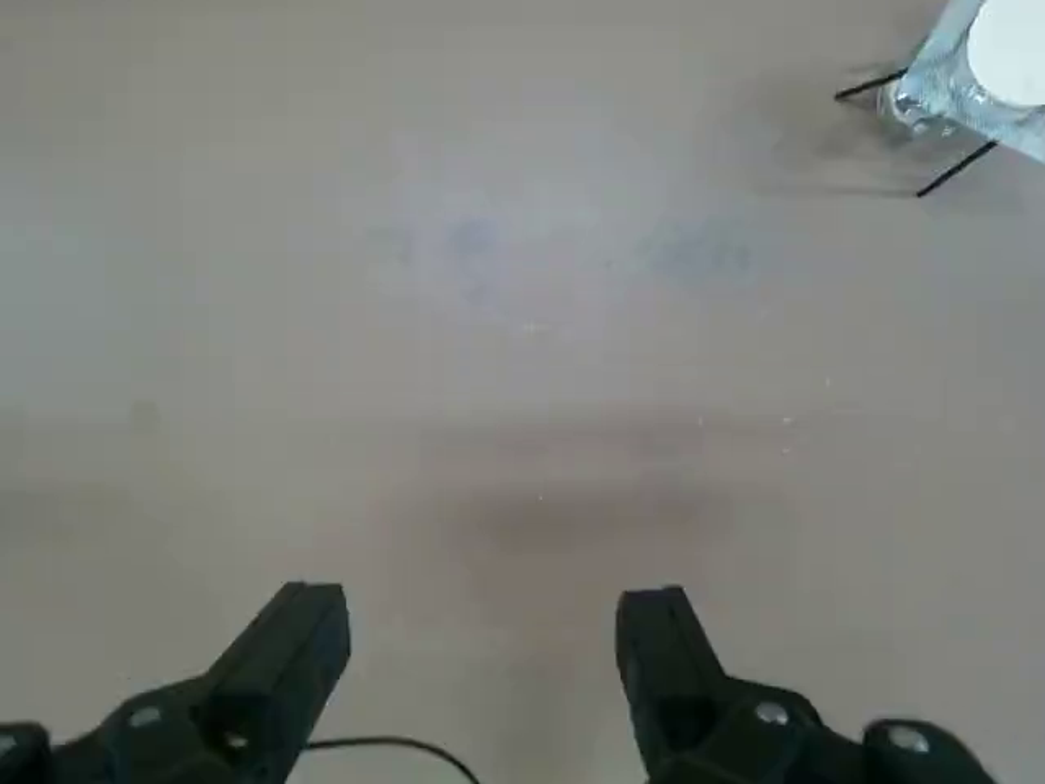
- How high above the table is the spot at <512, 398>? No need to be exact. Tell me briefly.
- It's 0 mm up.
